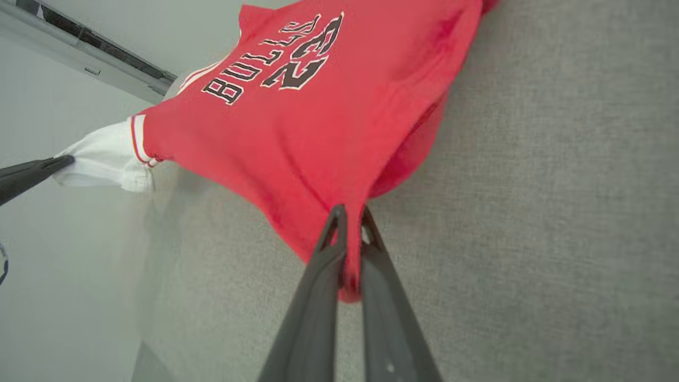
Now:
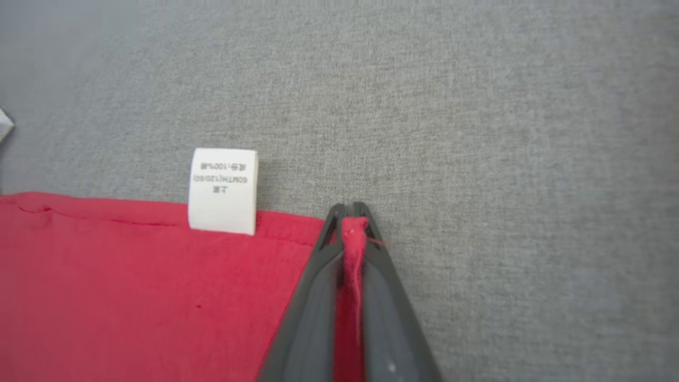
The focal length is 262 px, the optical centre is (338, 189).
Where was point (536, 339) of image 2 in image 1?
out of view
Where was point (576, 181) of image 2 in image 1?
out of view
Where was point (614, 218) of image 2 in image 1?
out of view
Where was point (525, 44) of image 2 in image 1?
out of view
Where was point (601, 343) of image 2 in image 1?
out of view
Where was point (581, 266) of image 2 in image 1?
out of view
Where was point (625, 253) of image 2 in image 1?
out of view
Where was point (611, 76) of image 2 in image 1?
out of view
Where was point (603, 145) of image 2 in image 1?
out of view
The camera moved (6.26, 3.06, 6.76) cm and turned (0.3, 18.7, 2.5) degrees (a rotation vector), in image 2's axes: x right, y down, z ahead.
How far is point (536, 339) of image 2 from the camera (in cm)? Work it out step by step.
Same point in image 1: out of view, so can't triangulate
Estimated depth: about 7.4 cm
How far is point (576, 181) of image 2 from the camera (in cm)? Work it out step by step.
Same point in image 1: out of view, so can't triangulate
Estimated depth: about 8.3 cm
